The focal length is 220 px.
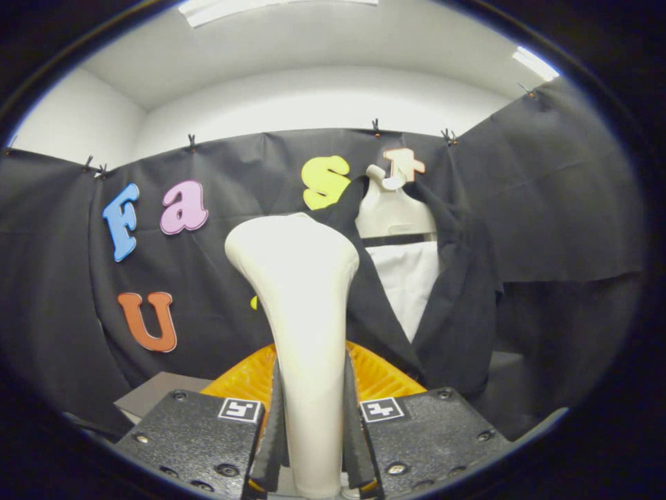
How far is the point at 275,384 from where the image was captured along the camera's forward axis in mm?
84

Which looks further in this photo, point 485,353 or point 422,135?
point 422,135

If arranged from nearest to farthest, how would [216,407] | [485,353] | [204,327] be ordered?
1. [216,407]
2. [485,353]
3. [204,327]

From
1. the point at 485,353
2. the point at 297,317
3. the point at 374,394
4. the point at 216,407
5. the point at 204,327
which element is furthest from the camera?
the point at 204,327

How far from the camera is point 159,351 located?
57.0 centimetres

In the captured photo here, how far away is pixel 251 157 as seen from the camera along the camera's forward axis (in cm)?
70.7

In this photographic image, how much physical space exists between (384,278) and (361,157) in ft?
2.197

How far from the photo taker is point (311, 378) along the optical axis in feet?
0.301

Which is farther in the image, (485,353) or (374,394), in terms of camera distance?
(485,353)

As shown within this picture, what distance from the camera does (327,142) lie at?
76.9cm

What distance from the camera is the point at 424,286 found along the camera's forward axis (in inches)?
11.23

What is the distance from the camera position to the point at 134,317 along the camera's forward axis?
56.7 centimetres

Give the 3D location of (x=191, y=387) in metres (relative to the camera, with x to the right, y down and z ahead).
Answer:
(-0.401, 0.460, 0.422)

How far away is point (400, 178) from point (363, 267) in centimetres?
18.8

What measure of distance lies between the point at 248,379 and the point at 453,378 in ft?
1.078

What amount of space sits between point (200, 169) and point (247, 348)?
2.480 ft

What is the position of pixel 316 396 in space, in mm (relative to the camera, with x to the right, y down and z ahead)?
(-7, 81, 86)

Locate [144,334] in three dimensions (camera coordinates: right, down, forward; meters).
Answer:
(-0.722, 0.378, 0.566)

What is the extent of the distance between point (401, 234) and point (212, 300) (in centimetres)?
63.3

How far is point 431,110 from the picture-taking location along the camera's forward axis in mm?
857

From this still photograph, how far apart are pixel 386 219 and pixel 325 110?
2.645 feet

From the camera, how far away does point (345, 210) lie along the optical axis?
1.036 ft

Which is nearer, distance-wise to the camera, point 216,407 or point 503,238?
point 216,407
